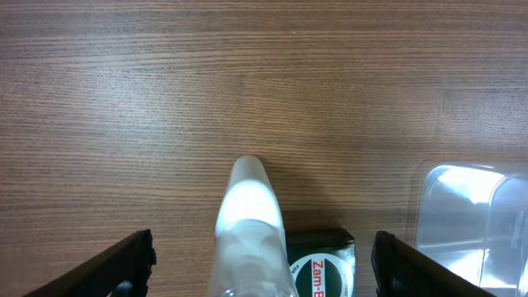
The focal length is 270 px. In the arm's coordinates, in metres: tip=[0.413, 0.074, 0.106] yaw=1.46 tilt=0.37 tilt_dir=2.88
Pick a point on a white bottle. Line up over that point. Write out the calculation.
White bottle: pixel (250, 273)
Spot straight below the gripper: (262, 243)
Error right in the picture ≈ -0.004 m
Error up in the picture ≈ -0.003 m
Picture right, in the arm's axes = (cos(yaw), sin(yaw)) = (cos(1.46), sin(1.46)) = (0.111, 0.994)
Picture up, in the arm's axes = (-sin(yaw), cos(yaw)) = (-0.994, 0.111)
Move = error right × picture right + error up × picture up = -0.004 × (0.111, 0.994) + (-0.003) × (-0.994, 0.111) = (0.003, -0.004) m
Target = tip + move = (0.413, 0.074) + (0.003, -0.004) = (0.416, 0.070) m
Length of the move = √(0.003² + (-0.004)²) = 0.005 m
Lined up already (within 0.02 m)? 0.005 < 0.02, so yes
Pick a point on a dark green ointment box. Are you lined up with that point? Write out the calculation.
Dark green ointment box: pixel (322, 250)
Spot straight below the gripper: (262, 243)
Error right in the picture ≈ 0.050 m
Error up in the picture ≈ -0.048 m
Picture right, in the arm's axes = (cos(yaw), sin(yaw)) = (cos(1.46), sin(1.46)) = (0.111, 0.994)
Picture up, in the arm's axes = (-sin(yaw), cos(yaw)) = (-0.994, 0.111)
Move = error right × picture right + error up × picture up = 0.050 × (0.111, 0.994) + (-0.048) × (-0.994, 0.111) = (0.053, 0.044) m
Target = tip + move = (0.413, 0.074) + (0.053, 0.044) = (0.466, 0.118) m
Length of the move = √(0.053² + 0.044²) = 0.069 m
Lined up (within 0.02 m)? 0.069 ≥ 0.02, so no
